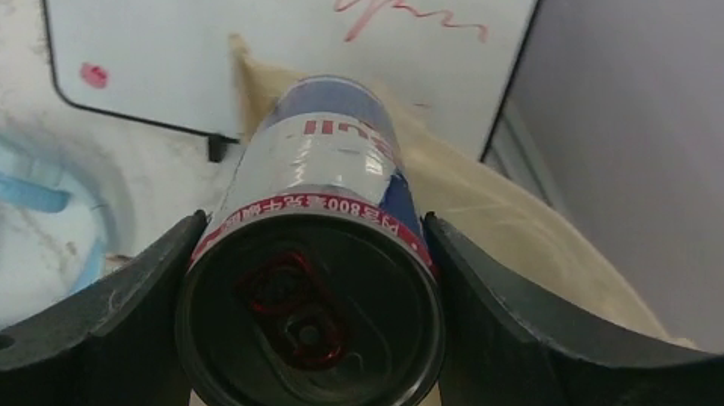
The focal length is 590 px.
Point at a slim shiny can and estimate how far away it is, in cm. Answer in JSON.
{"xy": [312, 319], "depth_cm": 11.2}
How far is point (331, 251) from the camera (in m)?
0.109
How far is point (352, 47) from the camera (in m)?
0.498
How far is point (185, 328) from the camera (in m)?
0.111
